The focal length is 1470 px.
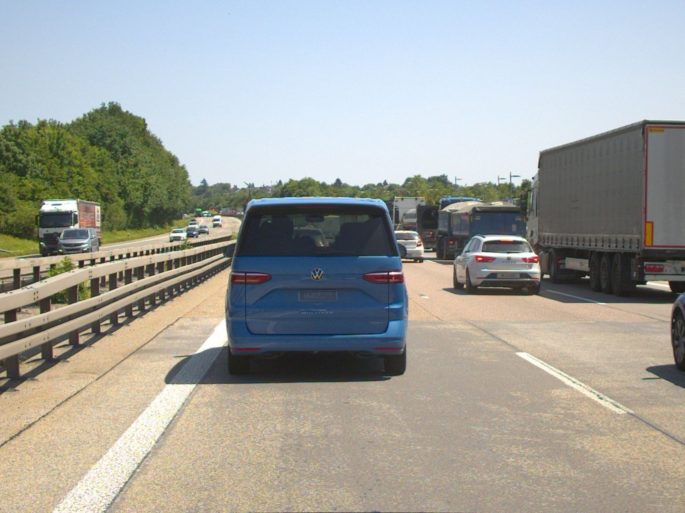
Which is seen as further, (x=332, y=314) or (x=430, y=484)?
(x=332, y=314)

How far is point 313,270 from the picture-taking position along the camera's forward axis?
47.2 feet

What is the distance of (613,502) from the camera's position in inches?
321

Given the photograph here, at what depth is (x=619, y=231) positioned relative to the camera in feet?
104

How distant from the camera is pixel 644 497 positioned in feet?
27.6

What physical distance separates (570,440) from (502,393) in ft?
9.91

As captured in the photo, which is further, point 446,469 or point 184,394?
point 184,394

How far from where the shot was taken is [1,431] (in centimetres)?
1145

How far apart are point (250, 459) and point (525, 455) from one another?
1898mm

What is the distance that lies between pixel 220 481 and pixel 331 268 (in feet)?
18.3

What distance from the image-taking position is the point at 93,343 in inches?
757

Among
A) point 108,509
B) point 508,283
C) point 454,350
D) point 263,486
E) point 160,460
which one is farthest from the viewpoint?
point 508,283

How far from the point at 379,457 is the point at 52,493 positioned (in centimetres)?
238

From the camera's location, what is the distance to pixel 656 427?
1146 cm

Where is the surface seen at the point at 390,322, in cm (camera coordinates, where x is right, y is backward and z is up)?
(47, -1445, -65)

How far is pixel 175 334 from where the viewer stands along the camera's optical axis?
21335 mm

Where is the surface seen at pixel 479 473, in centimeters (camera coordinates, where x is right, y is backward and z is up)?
(86, -926, -136)

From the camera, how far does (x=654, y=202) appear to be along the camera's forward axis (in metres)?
31.6

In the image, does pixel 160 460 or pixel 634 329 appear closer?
pixel 160 460

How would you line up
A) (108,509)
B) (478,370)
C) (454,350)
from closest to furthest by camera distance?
(108,509), (478,370), (454,350)

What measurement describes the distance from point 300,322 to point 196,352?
4.17m

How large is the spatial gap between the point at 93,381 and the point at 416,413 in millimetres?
4198

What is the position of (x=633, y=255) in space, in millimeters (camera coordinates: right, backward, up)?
(6798, -34273, 16)
